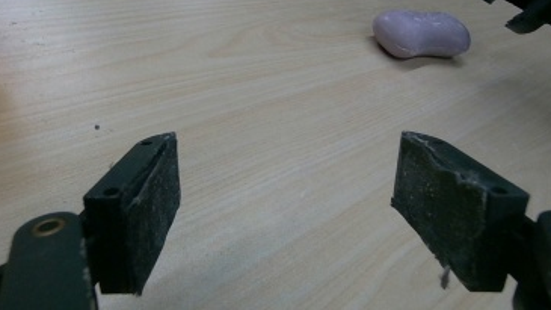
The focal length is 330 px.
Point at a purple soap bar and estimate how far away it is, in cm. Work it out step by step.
Pixel: (414, 34)
Opposite edges: (421, 12), (421, 55)
Apparent span = 55 − 12 = 43 px
True span ≈ 3.7 cm
Depth = focal length × true span ÷ apparent span = 330 × 3.7 ÷ 43 = 28.4 cm
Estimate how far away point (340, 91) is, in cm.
23.8
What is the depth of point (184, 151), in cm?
16.7
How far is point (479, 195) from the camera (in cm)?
6.7
